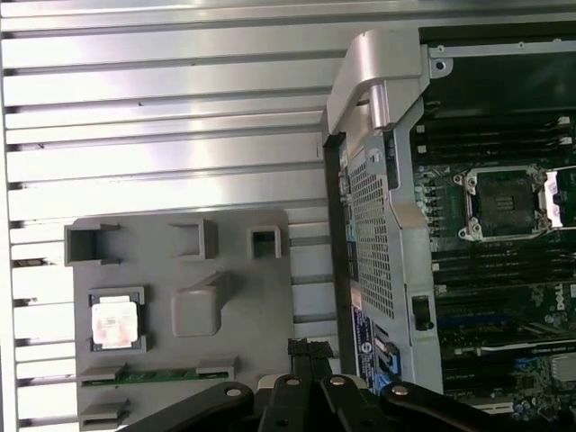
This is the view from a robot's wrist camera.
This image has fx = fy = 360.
Input: What's the range from the camera to the memory stick near x=153, y=374 (m)? Return JSON.
Output: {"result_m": 0.345}
Input: Is it the case that pixel x=358, y=74 lies farther from the camera than pixel x=40, y=234? Return JSON.
Output: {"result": false}
Input: Between pixel x=152, y=139 and the memory stick near x=153, y=374, what's the distance (m)? Return JSON.
Output: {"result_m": 0.238}
Input: the camera and pixel x=539, y=271 more than 0.2 m apart? Return JSON.
Output: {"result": true}
Input: Let me know the depth of pixel x=78, y=243. (Unit: m) Return JSON.
Output: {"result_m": 0.331}
Input: Pixel x=152, y=139 — depth (m)? Return JSON.
Output: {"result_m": 0.371}
Input: Depth to pixel x=271, y=366, please. (Unit: m) Return JSON.
Output: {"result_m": 0.360}
Input: What's the depth to pixel x=326, y=274 (m)? Return JSON.
Output: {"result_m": 0.372}
